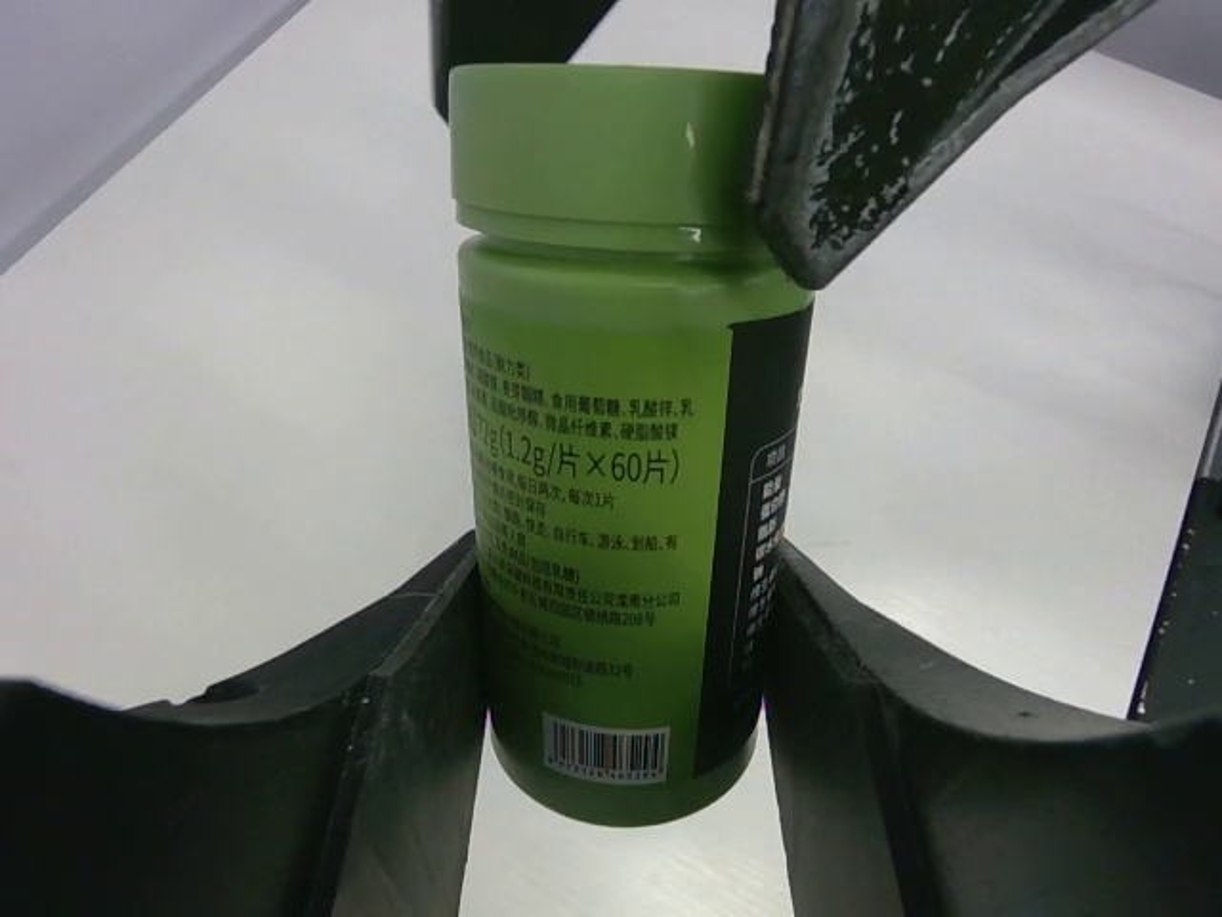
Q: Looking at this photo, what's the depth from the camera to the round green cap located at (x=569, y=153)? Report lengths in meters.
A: 0.08 meters.
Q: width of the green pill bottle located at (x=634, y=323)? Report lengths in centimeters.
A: Best guess: 4 centimeters.
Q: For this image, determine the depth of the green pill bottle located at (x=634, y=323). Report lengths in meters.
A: About 0.08 meters.
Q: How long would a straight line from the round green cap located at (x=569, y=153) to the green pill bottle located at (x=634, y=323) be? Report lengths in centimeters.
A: Roughly 2 centimeters.
